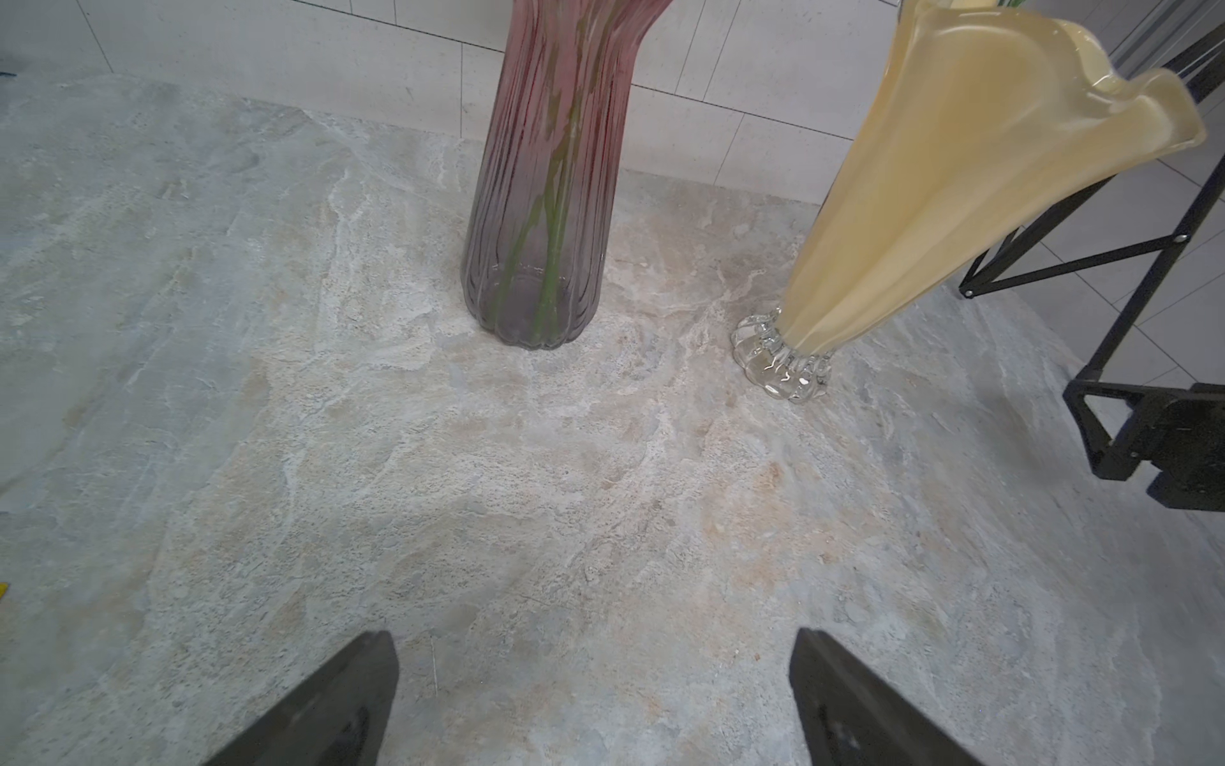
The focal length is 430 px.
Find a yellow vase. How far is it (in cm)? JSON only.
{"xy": [1005, 118], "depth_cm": 19.3}
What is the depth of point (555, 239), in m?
0.259
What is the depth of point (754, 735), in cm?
21.3
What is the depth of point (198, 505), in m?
0.209
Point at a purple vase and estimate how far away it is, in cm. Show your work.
Location: (542, 205)
Endpoints: (485, 146), (616, 178)
Size in the image = sqrt((616 - 485)**2 + (178 - 146)**2) = 135 px
Actual size ~ 7.5 cm
Depth = focal length * actual size / size in the image = 430 * 7.5 / 135 = 23.9 cm
